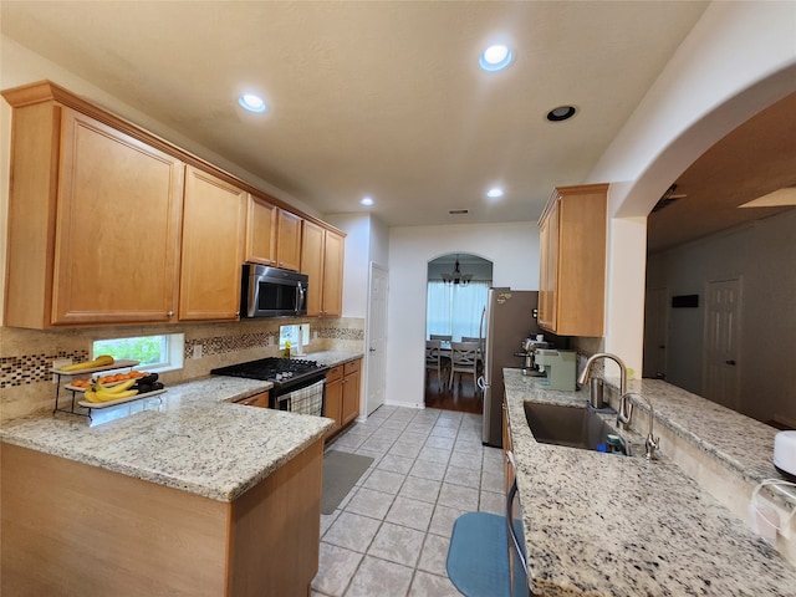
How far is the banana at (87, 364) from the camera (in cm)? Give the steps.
Opposite edges: (60, 368), (114, 358)
True span ≈ 29.7 cm
Apparent span = √((114 − 60)² + (368 − 358)²) = 55 px
Focal length ≈ 300 px
Distance from the camera = focal length × true span / apparent span = 300 × 29.7 / 55 = 162.0 cm
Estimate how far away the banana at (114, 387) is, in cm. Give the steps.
Opposite edges: (96, 389), (134, 384)
True span ≈ 20.3 cm
Apparent span = √((134 − 96)² + (389 − 384)²) = 38 px
Distance from the camera = focal length × true span / apparent span = 300 × 20.3 / 38 = 160.3 cm
